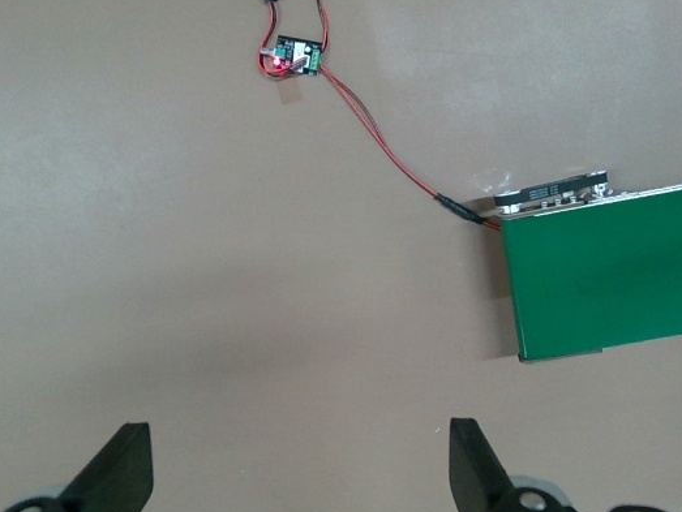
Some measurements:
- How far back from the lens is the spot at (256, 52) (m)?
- Maybe 0.544 m.
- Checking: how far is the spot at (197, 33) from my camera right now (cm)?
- About 54.3 cm.
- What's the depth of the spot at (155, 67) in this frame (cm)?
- It's roughly 55.2 cm from the lens.
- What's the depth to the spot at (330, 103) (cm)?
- 55.2 cm or so.
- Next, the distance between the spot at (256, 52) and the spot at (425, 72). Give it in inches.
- Close to 7.3 in.
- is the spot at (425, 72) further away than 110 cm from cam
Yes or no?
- No.
